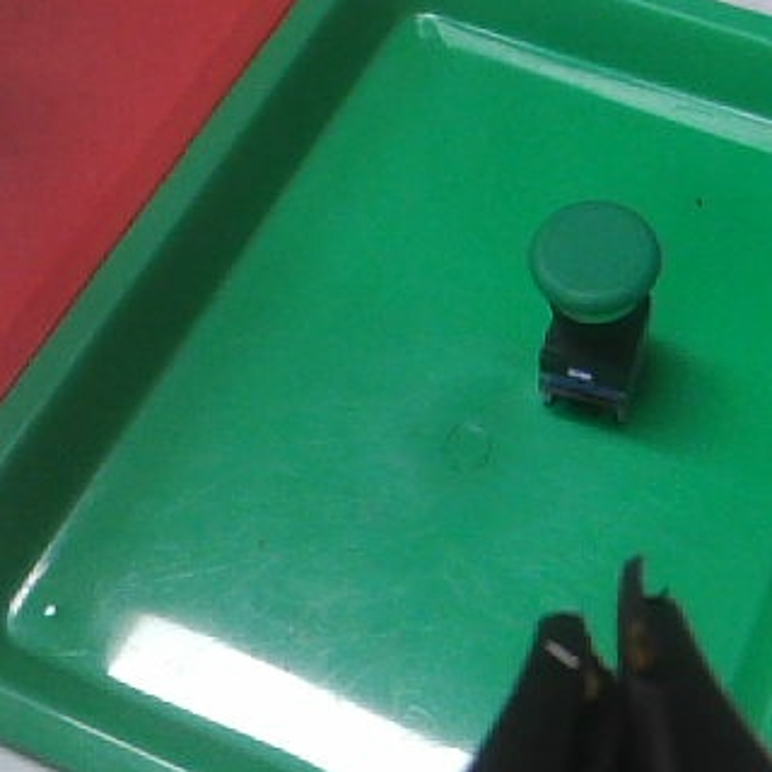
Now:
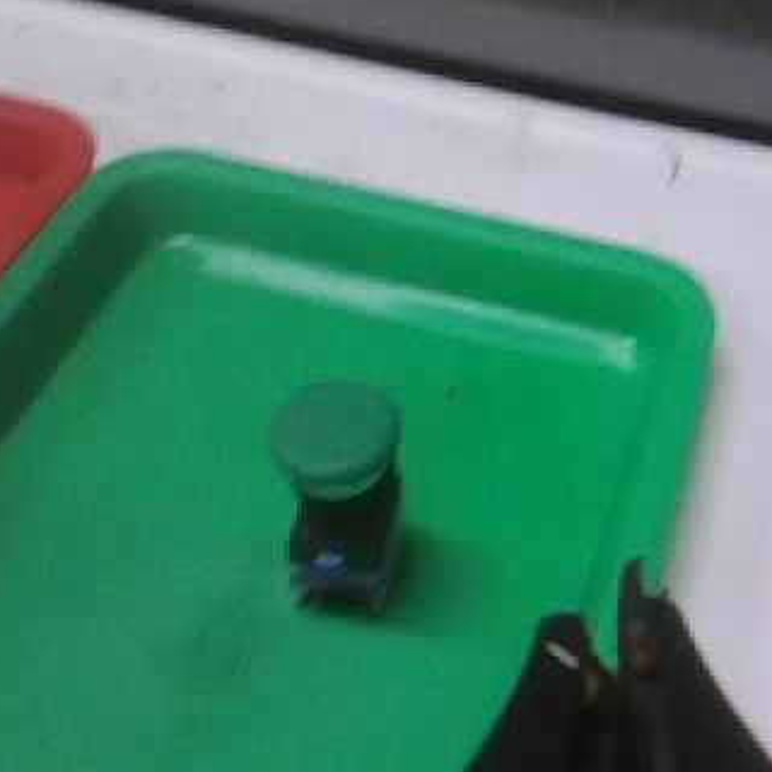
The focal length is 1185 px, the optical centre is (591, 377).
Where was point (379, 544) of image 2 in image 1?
[628, 365]
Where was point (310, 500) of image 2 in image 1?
[564, 318]
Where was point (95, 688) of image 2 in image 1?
[360, 466]
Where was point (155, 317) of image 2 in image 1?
[408, 97]
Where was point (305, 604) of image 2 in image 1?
[552, 406]
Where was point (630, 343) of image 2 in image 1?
out of view
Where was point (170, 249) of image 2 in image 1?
[416, 27]
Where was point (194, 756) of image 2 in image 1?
[449, 539]
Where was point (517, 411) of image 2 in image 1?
[766, 225]
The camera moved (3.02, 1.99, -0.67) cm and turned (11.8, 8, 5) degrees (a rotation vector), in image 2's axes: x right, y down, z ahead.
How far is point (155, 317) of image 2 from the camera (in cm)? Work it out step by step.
In image 1: (408, 97)
Lens distortion: small
Corrected for the turn = (408, 97) rotated by (-11.8, -8, -5) degrees = (227, 365)
Disparity in x = 227 - 155 = 72 px
Pixels from centre = 227 - 591 = -364 px
Depth = (focal length · move right - pixels from centre · move ahead) / disparity = (1185 · 3.02 - (-364) · (-0.67)) / 72 = (3578.7 - 243.88) / 72 = 3334.82 / 72 = 46.3 cm
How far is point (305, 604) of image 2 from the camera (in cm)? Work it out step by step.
In image 1: (552, 406)
Lens distortion: small
Corrected for the turn = (552, 406) rotated by (-11.8, -8, -5) degrees = (395, 668)
Disparity in x = 395 - 305 = 90 px
Pixels from centre = 395 - 591 = -196 px
Depth = (focal length · move right - pixels from centre · move ahead) / disparity = (1185 · 3.02 - (-196) · (-0.67)) / 90 = (3578.7 - 131.32) / 90 = 3447.38 / 90 = 38.3 cm
